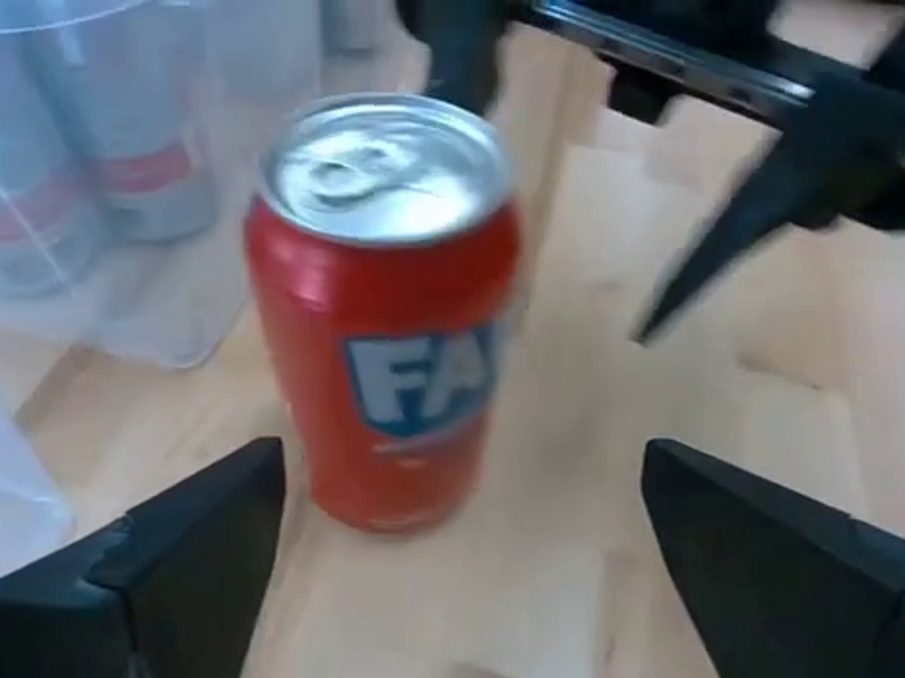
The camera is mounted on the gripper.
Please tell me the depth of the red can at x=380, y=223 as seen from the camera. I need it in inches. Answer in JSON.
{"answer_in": 4.8}
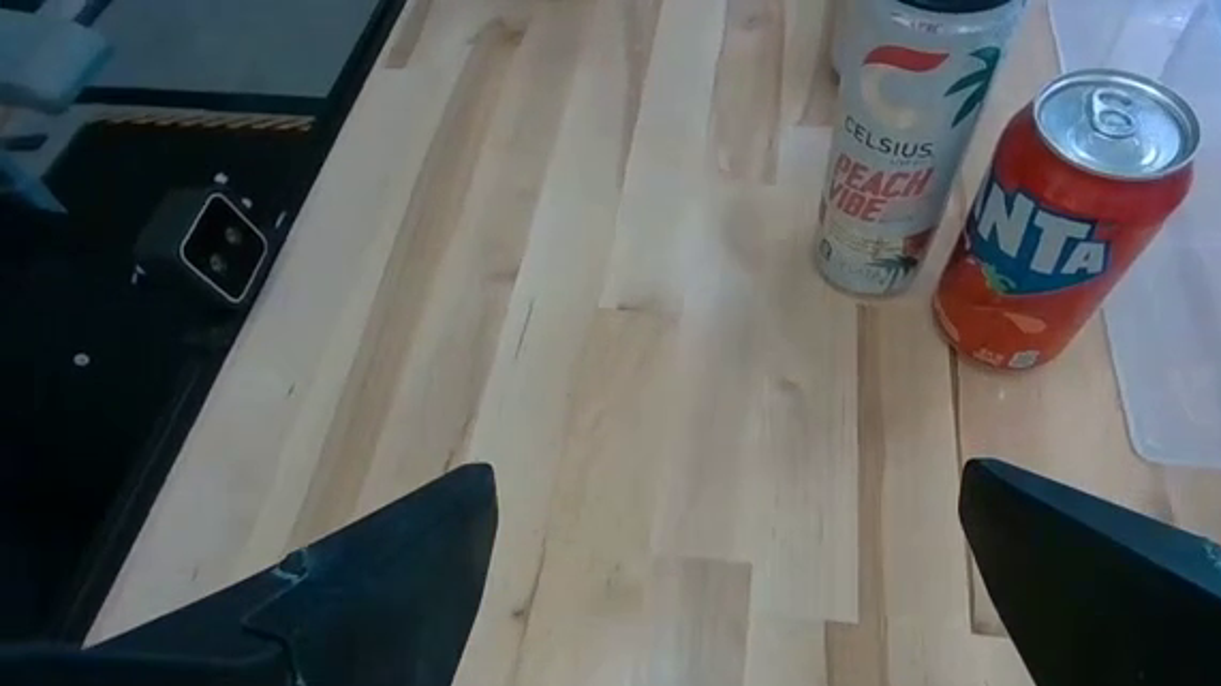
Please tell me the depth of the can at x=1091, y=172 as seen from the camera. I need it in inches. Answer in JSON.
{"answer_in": 8.9}
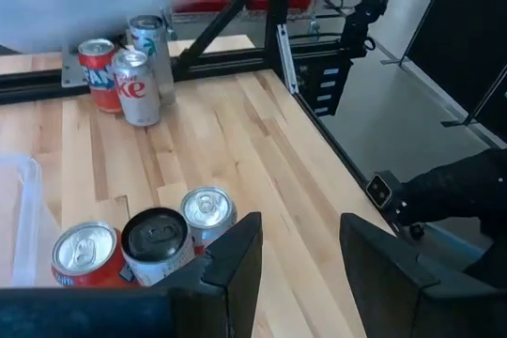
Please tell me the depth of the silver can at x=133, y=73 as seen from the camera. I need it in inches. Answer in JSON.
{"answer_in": 18.9}
